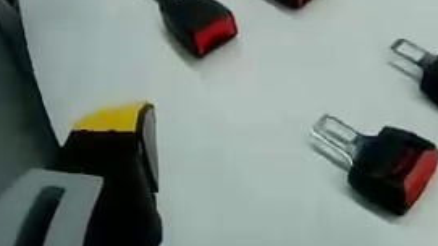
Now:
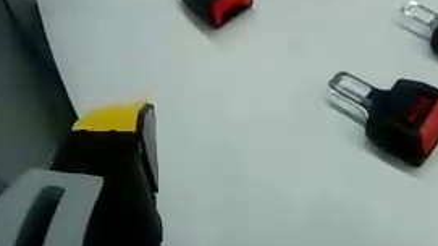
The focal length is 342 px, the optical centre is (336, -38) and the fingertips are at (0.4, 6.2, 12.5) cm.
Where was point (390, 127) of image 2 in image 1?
[373, 178]
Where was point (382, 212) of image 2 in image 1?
out of view
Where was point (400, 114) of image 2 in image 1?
[384, 165]
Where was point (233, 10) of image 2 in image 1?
[216, 40]
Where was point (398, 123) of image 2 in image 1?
[382, 175]
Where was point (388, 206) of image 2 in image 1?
out of view
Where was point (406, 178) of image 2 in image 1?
[389, 227]
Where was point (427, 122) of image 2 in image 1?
[411, 174]
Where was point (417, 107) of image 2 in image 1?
[403, 159]
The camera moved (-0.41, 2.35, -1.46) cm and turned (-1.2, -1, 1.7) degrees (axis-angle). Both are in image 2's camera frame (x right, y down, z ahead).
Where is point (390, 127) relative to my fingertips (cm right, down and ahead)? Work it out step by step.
In image 1: (373, 178)
Lens distortion: too large to triangulate
Estimated depth ~ 19.1 cm
Right of the camera ~ 3.3 cm
Down from the camera ~ 10.2 cm
Offset = (right, down, depth) - fingertips = (3.3, 10.2, 19.1) - (0.4, 6.2, 12.5) = (2.9, 4.0, 6.6) cm
Between the fingers? no
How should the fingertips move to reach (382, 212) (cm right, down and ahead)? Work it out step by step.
In image 1: out of view, so can't triangulate
Estimated depth ~ 16.2 cm
Right of the camera ~ 2.7 cm
Down from the camera ~ 14.9 cm
Offset = (right, down, depth) - fingertips = (2.7, 14.9, 16.2) - (0.4, 6.2, 12.5) = (2.3, 8.7, 3.7) cm
Between the fingers? no
